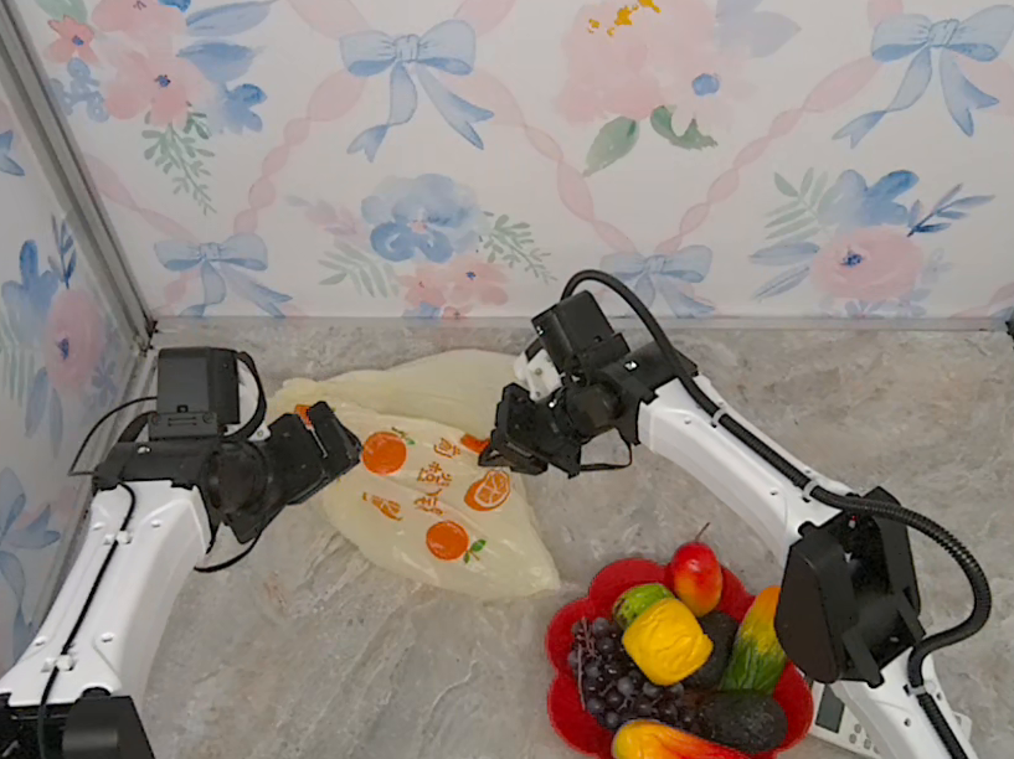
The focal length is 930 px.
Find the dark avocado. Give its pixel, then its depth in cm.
(749, 718), 82.9 cm
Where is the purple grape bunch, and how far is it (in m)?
(610, 681), 0.883 m
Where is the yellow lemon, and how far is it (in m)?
(668, 644), 0.833 m
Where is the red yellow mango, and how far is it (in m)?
(667, 752), 0.810 m
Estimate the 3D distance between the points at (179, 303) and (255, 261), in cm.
13.8
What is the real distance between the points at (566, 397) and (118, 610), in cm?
47.1
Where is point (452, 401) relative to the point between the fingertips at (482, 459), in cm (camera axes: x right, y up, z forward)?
-3.7, 6.4, 6.2
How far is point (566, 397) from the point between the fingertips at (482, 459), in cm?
16.2
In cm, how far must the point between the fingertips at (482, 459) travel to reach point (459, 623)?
17.4
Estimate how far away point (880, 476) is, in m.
1.095
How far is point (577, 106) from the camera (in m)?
1.047
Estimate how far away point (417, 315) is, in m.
1.280
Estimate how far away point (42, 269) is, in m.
1.052
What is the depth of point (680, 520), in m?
1.055
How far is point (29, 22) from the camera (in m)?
0.958
